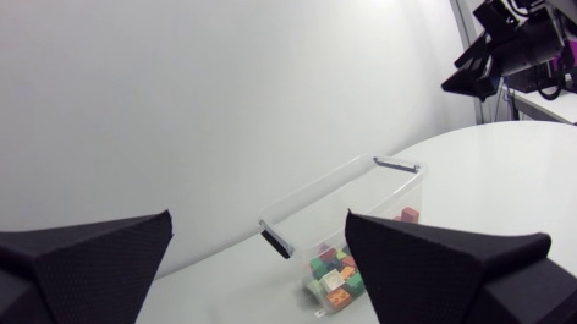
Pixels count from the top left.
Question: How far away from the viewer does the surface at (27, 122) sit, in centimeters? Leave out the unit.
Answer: 46.1

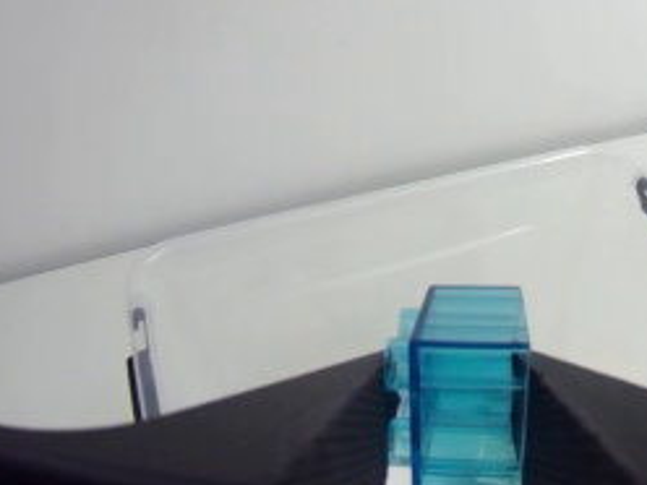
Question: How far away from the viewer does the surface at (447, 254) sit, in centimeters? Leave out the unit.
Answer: 31.5

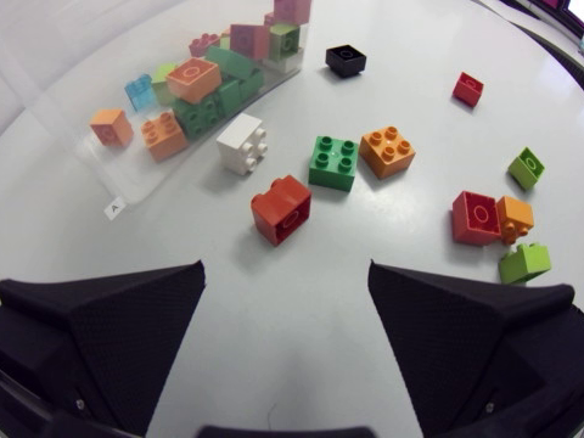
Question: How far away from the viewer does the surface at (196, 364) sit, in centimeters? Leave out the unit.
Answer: 14.3

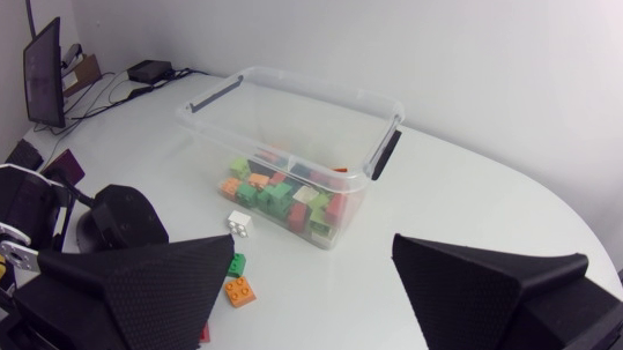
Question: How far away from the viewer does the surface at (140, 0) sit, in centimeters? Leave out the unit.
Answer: 81.7

